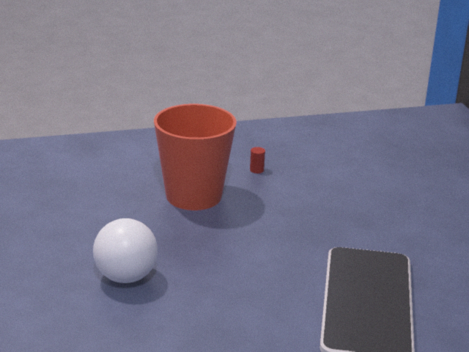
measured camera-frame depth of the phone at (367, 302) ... 0.801 metres
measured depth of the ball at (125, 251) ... 0.794 metres
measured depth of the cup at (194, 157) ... 0.904 metres
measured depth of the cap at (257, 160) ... 1.009 metres
